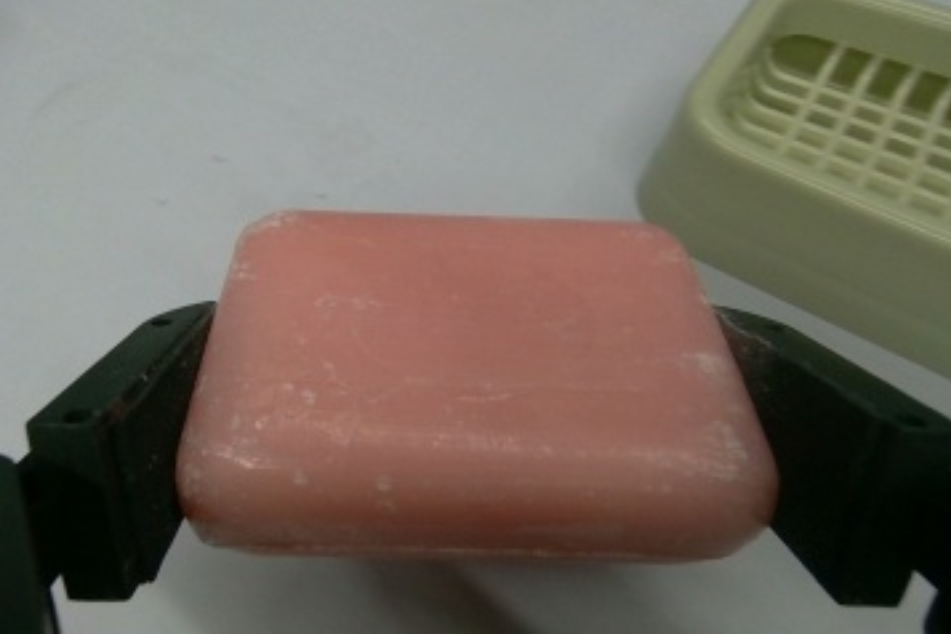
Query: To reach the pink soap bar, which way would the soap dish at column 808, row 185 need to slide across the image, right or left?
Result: left
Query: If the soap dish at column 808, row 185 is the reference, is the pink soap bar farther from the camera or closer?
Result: closer
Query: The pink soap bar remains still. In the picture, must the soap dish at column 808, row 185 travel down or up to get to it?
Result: down
